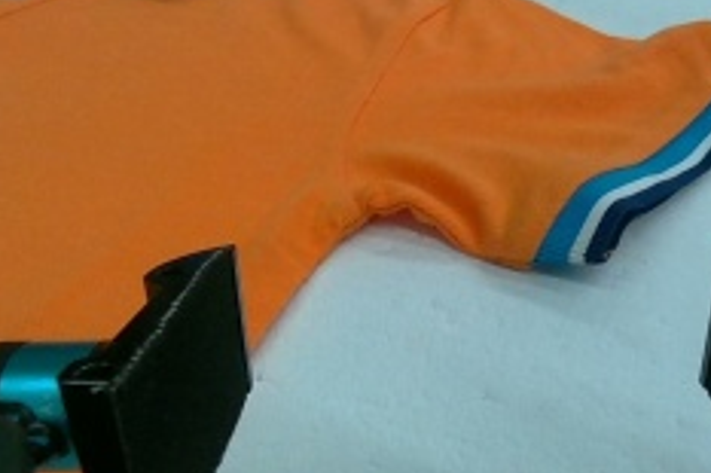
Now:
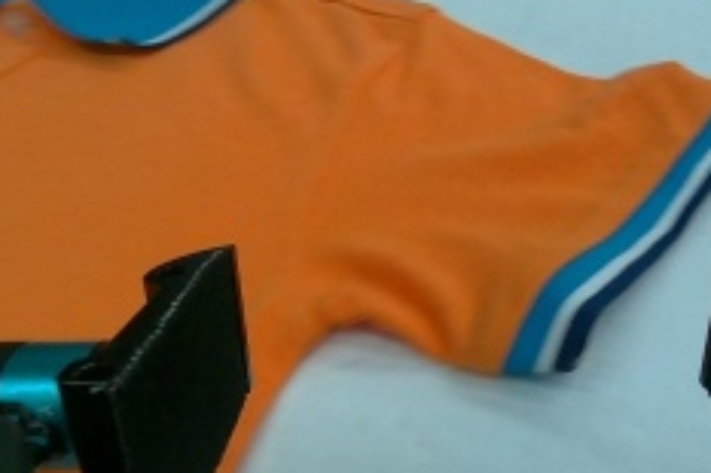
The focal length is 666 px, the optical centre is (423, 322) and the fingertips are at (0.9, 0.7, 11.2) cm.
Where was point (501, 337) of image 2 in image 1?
[535, 229]
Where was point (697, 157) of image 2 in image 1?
out of view
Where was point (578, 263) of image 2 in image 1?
[611, 175]
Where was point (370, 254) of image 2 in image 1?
[410, 160]
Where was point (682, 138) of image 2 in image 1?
out of view
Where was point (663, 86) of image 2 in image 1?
[698, 42]
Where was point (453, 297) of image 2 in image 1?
[489, 197]
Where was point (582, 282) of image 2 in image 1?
[615, 188]
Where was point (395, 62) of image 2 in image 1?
[439, 12]
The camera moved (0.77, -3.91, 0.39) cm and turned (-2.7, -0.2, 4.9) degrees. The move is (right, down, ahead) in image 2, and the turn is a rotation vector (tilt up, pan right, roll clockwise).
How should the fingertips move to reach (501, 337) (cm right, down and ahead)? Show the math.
Match in image 1: (535, 229)
Lens distortion: small
With the camera's turn undone = (535, 229) rotated by (2.7, 0.2, -4.9) degrees = (529, 187)
Parallax in y = 187 − 337 = -150 px
Pixels from centre = 187 − 322 = -135 px
Depth = (focal length × move down − pixels from centre × move ahead) / parallax = (666 × (-3.91) − (-135) × 0.39) / (-150) = (-2604.06 − (-52.65)) / (-150) = -2551.41 / (-150) = 17.0 cm
Right of the camera = (x − centre x) × depth / focal length = (501 − 423) × 17.0 / 666 = 2.0 cm
Down from the camera = (y − centre y) × depth / focal length = (337 − 322) × 17.0 / 666 = 0.4 cm
Offset = (right, down, depth) − fingertips = (2.0, 0.4, 17.0) − (0.9, 0.7, 11.2) = (1.1, -0.3, 5.8) cm
Between the fingers? no
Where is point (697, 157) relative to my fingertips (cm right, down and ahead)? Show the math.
Match in image 1: out of view, so can't triangulate
Depth ≈ 21.7 cm
Right of the camera = (x − centre x) × depth / focal length = (697 − 423) × 21.7 / 666 = 8.9 cm
Down from the camera = (y − centre y) × depth / focal length = (157 − 322) × 21.7 / 666 = -5.4 cm
Offset = (right, down, depth) − fingertips = (8.9, -5.4, 21.7) − (0.9, 0.7, 11.2) = (8.0, -6.1, 10.5) cm
Between the fingers? no
